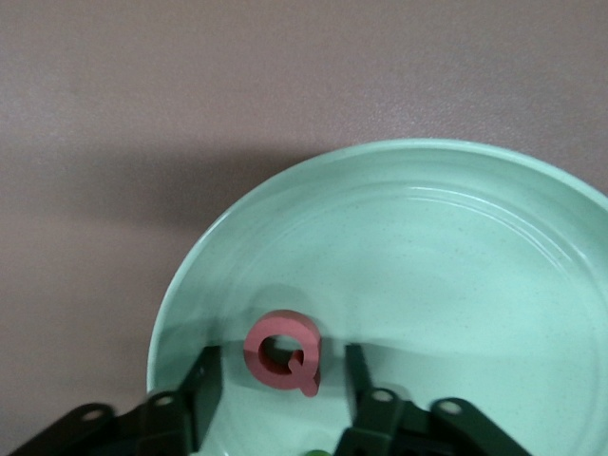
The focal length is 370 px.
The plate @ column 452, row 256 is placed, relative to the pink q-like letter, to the right in this shot.
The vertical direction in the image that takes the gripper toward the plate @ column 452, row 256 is up.
